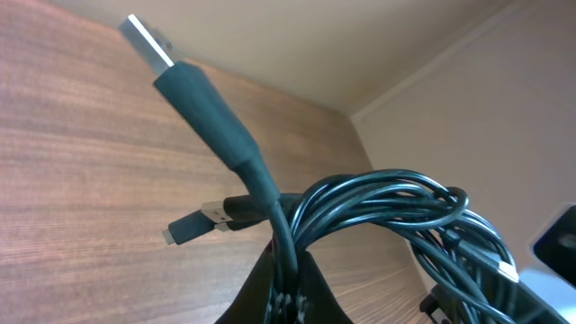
the spot at (102, 301) observed depth: 307 millimetres.
the spot at (482, 63) observed depth: 768 millimetres.
the spot at (240, 85) observed depth: 677 millimetres.
the spot at (364, 303) observed depth: 592 millimetres.
the spot at (265, 15) observed depth: 585 millimetres.
